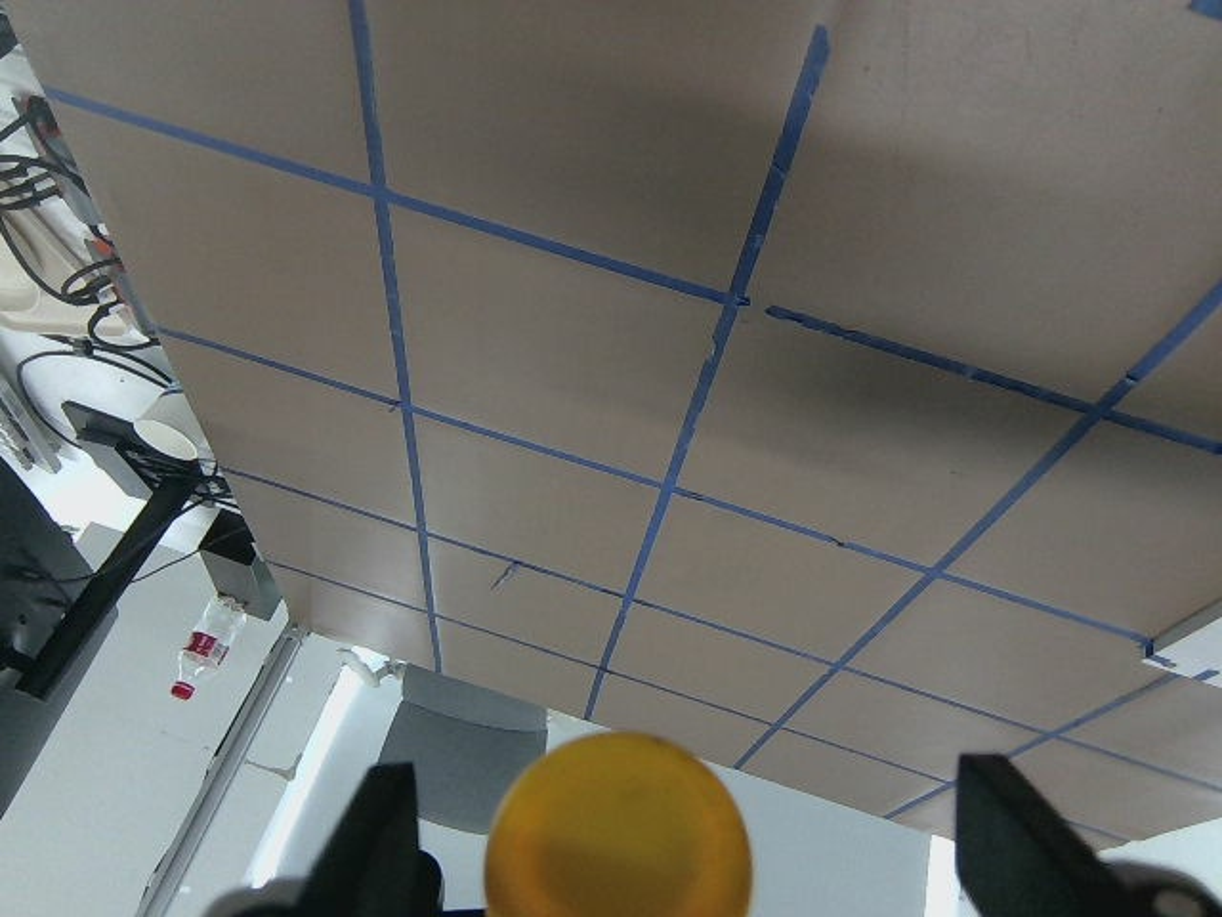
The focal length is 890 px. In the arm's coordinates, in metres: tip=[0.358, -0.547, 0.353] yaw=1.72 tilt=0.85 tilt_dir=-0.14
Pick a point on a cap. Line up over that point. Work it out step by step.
Cap: at (615, 826)
Where the gripper would land: above the image
Offset right in the image: about -0.005 m
Offset up in the image: about 0.033 m (measured in the arm's xy plane; from this camera angle, the point appears below the landing spot)
Image right, in the arm's axes = (cos(yaw), sin(yaw)) = (cos(1.72), sin(1.72)) = (-0.149, 0.989)
Image up, in the arm's axes = (-sin(yaw), cos(yaw)) = (-0.989, -0.149)
Move = offset right * image right + offset up * image up = -0.005 * (-0.149, 0.989) + 0.033 * (-0.989, -0.149) = (-0.032, -0.010) m
New position = tip + move = (0.358, -0.547) + (-0.032, -0.010) = (0.326, -0.557) m
Distance to move = sqrt((-0.032)^2 + (-0.010)^2) = 0.034 m
Lined up already (within 0.02 m)? 0.034 >= 0.02, so no
